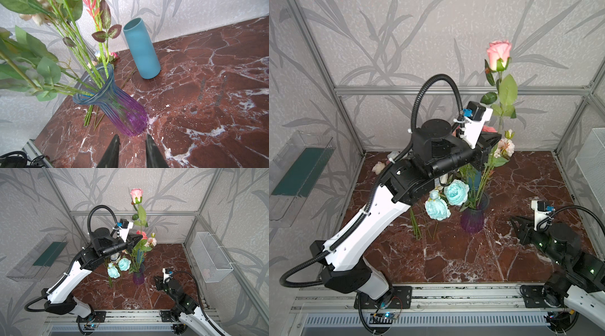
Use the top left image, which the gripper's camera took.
Question: Give your best guess for how wide the blue cylinder near (141,49) is. A rough figure will do. Reply in plain English.
Answer: From the image, the width of the blue cylinder near (141,49) is estimated at 84mm.

Question: Where along the depth axis is the blue cylinder near (141,49), counting from the camera? A rough figure will do. Reply in plain English.
Answer: Along the camera's viewing axis, the blue cylinder near (141,49) is 333mm out.

